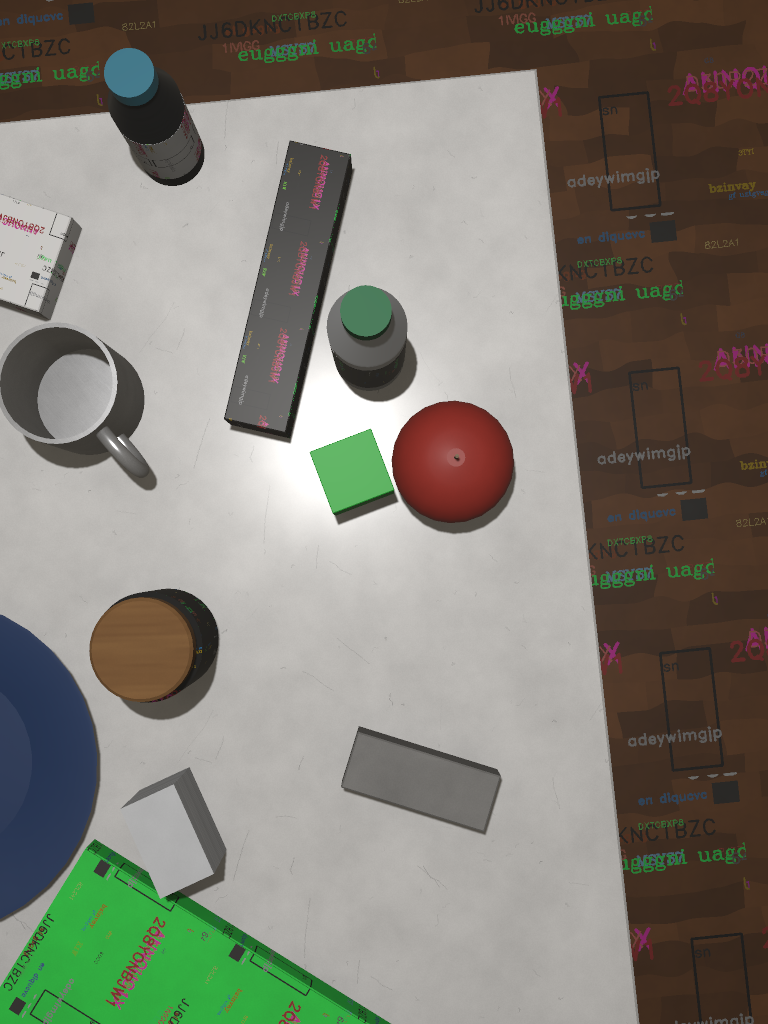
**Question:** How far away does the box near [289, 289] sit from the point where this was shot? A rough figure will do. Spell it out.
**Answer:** Seventy-six centimetres.

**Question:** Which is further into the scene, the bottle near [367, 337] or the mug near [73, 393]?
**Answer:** The mug.

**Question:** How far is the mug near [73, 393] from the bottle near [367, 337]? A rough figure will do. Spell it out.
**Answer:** Twenty-five centimetres.

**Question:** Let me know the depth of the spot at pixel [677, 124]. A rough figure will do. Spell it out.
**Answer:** One hundred forty-nine centimetres.

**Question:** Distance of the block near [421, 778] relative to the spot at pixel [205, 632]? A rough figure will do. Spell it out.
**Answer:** Eighteen centimetres.

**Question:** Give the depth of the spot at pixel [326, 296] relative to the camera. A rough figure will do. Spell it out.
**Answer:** Eighty centimetres.

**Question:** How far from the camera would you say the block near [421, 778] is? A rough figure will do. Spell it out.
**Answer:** Seventy-six centimetres.

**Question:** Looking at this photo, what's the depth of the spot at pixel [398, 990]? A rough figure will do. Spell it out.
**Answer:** Seventy-eight centimetres.

